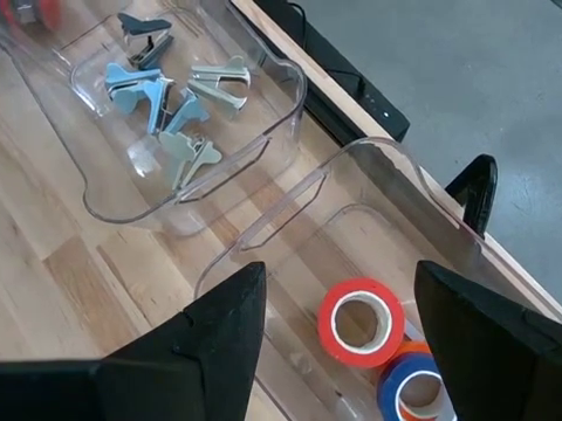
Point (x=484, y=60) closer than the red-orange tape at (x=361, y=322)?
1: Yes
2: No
2

